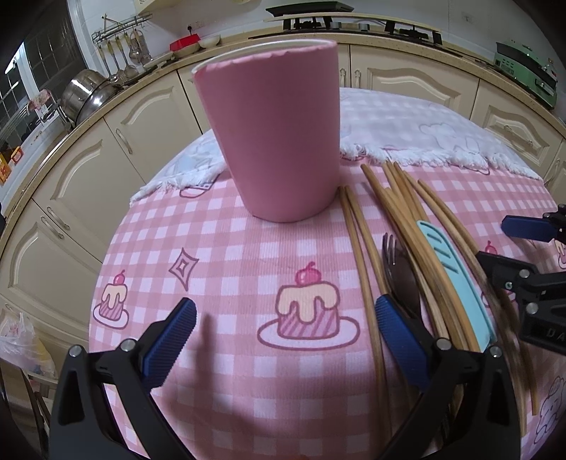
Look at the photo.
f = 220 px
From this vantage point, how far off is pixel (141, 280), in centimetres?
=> 14.3
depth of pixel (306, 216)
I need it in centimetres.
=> 15.0
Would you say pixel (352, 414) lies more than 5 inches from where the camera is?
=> no
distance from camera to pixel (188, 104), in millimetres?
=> 902
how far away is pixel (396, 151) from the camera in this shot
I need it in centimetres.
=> 17.7
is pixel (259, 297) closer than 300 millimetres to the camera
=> yes
